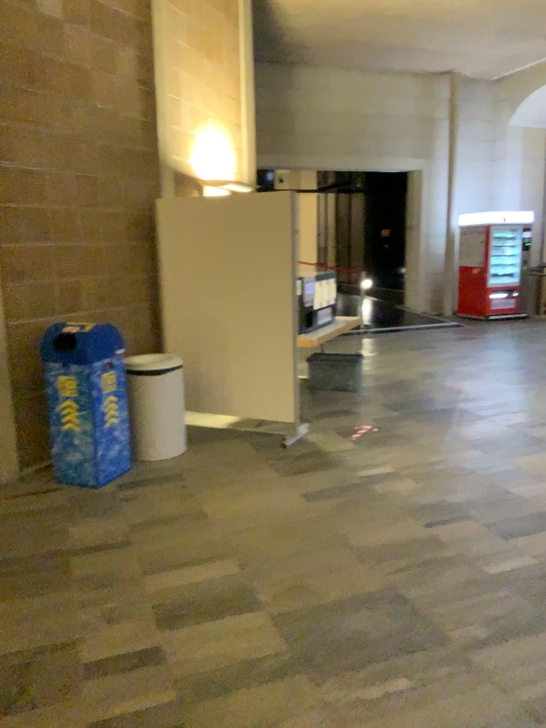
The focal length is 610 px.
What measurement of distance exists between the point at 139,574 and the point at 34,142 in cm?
288

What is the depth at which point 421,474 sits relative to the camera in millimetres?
4066

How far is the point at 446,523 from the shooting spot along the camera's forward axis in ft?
11.0

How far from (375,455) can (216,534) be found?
160 centimetres

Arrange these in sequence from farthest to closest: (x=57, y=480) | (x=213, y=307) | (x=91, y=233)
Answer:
(x=213, y=307)
(x=91, y=233)
(x=57, y=480)

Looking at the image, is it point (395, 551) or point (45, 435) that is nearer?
point (395, 551)

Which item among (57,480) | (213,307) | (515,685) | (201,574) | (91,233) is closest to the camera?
(515,685)

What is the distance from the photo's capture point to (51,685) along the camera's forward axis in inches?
84.7

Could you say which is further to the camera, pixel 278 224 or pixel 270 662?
pixel 278 224

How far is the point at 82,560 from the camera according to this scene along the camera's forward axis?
10.0 feet

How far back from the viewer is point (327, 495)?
3.79 m

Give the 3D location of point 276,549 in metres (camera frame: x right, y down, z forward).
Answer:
(0.02, 0.99, 3.14)

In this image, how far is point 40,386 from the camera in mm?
4047

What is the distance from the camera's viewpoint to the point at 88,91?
4418 millimetres

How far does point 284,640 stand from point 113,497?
5.86 ft

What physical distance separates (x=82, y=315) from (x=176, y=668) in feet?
9.60

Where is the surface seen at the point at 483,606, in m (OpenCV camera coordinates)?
(0.90, 1.06, 2.59)

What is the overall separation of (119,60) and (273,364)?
261 centimetres

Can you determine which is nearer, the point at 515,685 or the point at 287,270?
the point at 515,685

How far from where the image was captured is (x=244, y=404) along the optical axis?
16.1 ft

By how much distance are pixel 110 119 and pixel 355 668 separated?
13.5ft

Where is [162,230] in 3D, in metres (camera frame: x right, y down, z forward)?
(-0.89, -1.02, 4.93)

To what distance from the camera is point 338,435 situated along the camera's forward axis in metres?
4.94
